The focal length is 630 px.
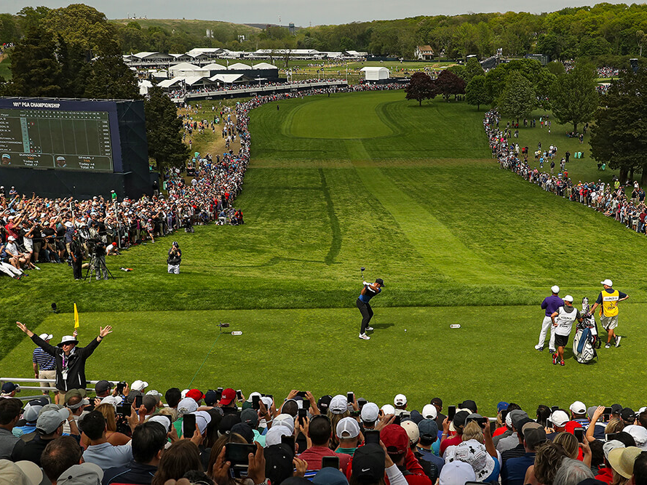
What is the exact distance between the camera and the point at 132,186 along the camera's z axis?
111 feet

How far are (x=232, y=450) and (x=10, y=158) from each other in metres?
34.1

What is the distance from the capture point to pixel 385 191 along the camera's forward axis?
160 ft

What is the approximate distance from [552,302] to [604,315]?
1.65 m

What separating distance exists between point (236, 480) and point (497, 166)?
57.4 metres

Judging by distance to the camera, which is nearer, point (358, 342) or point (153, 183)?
point (358, 342)

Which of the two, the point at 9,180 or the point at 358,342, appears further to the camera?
the point at 9,180

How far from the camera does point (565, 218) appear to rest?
126ft

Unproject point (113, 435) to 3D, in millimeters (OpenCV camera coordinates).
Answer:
(-2422, 2228, 7264)

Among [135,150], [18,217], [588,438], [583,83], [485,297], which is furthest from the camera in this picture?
[583,83]

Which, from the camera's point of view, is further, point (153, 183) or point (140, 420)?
point (153, 183)

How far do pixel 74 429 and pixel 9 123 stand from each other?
3134 cm

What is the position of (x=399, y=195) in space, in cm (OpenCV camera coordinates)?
(565, -353, 4725)

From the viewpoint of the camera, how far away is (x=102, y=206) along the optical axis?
96.6ft

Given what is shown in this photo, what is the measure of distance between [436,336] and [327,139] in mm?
60762

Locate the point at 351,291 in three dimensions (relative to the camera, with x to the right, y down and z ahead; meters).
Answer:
(0.85, 1.50, 19.50)

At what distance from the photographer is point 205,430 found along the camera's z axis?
786 cm

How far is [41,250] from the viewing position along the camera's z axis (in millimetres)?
22051

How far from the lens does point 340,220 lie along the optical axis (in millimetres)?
38521

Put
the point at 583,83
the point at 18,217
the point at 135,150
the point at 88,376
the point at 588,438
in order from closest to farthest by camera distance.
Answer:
1. the point at 588,438
2. the point at 88,376
3. the point at 18,217
4. the point at 135,150
5. the point at 583,83

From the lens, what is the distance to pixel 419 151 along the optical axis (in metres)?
67.6

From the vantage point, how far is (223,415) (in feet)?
26.9

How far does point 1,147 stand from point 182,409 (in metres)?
32.2
